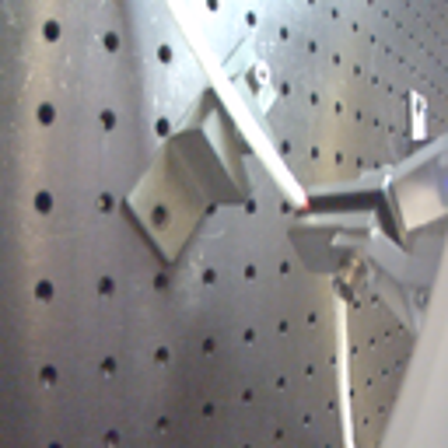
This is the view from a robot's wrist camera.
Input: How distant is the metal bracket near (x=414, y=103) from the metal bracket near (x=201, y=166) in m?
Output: ~0.235 metres
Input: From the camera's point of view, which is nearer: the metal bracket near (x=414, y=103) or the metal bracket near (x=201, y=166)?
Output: the metal bracket near (x=201, y=166)
